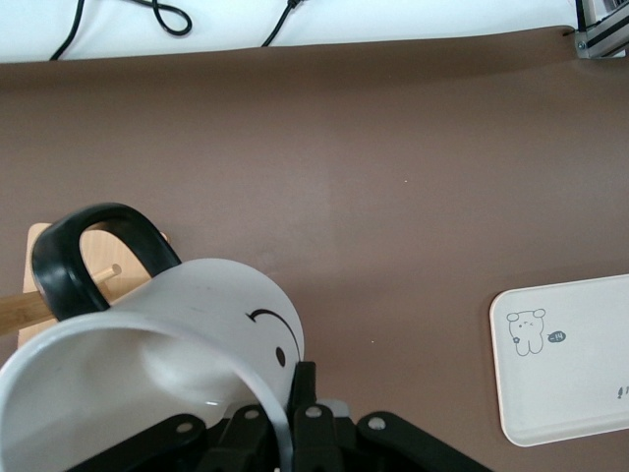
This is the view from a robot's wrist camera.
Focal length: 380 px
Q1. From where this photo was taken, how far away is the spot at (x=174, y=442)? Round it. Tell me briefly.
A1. Estimated at 10 cm.

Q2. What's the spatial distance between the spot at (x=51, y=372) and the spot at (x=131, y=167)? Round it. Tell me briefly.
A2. The distance is about 40 cm.

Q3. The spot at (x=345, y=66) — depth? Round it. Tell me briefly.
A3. It's roughly 51 cm from the lens.

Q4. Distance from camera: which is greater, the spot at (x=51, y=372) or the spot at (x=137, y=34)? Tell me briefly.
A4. The spot at (x=137, y=34), it's more distant.

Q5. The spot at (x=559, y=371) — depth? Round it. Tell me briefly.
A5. That's 54 cm.

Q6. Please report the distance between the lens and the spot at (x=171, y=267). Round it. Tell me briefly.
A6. About 15 cm from the camera.

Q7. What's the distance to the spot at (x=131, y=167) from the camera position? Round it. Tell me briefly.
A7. The depth is 48 cm.

